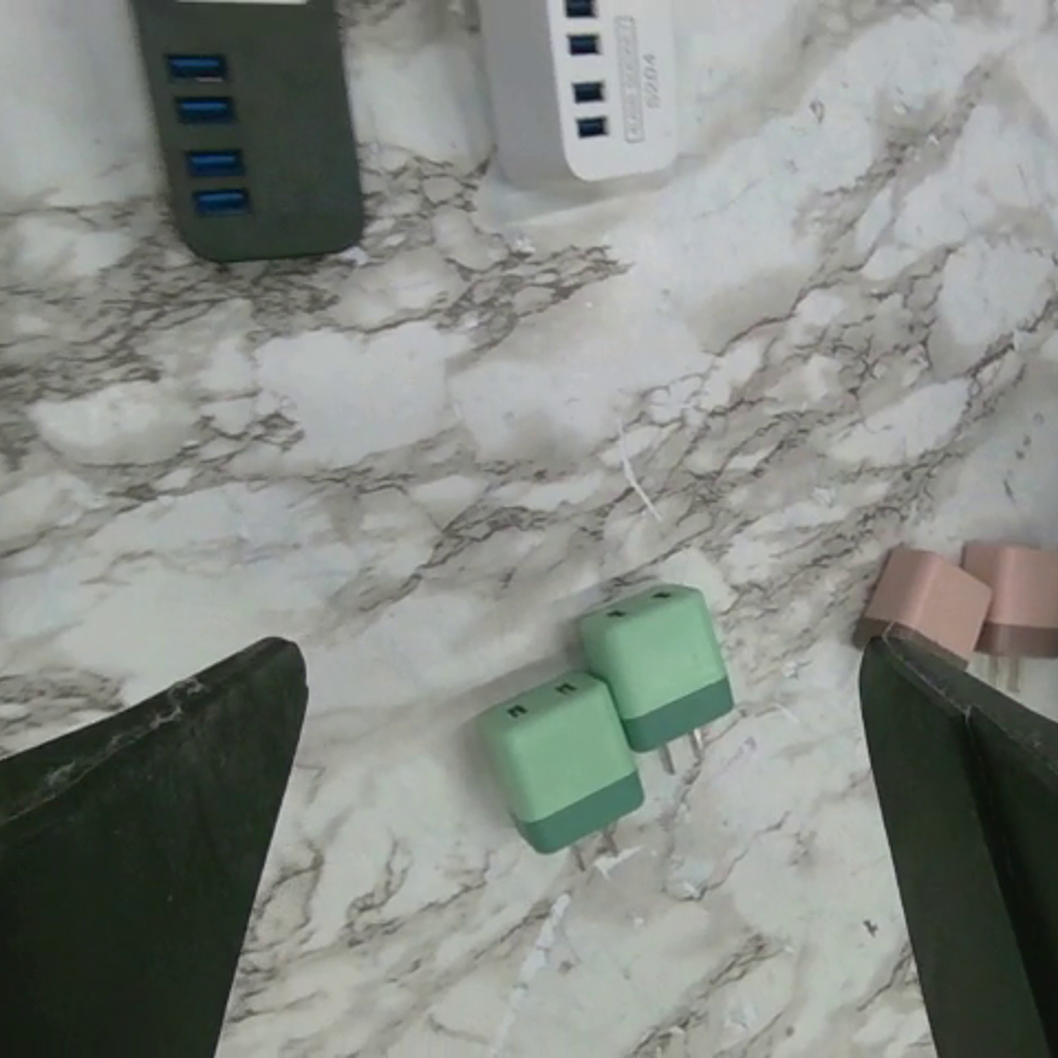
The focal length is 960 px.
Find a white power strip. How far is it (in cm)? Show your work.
Position in the image: (580, 54)
Opposite edges: (492, 92), (675, 92)
Size in pixels = 675 - 492 = 183 px
Actual size ~ 5.6 cm
Distance from the camera = focal length * actual size / size in pixels = 960 * 5.6 / 183 = 29.4 cm
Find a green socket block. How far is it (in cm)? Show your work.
Position in the image: (549, 732)
Opposite edges: (536, 688), (590, 832)
Size in pixels = sqrt((590 - 536)**2 + (832 - 688)**2) = 154 px
Actual size ~ 5.0 cm
Distance from the camera = focal length * actual size / size in pixels = 960 * 5.0 / 154 = 31.2 cm
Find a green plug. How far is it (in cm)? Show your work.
Position in the image: (653, 649)
Opposite edges: (631, 595), (687, 732)
Size in pixels = sqrt((687 - 631)**2 + (732 - 595)**2) = 148 px
Actual size ~ 5.0 cm
Distance from the camera = focal length * actual size / size in pixels = 960 * 5.0 / 148 = 32.4 cm
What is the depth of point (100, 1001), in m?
0.09
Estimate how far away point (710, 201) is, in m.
0.34
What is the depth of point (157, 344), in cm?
26.8
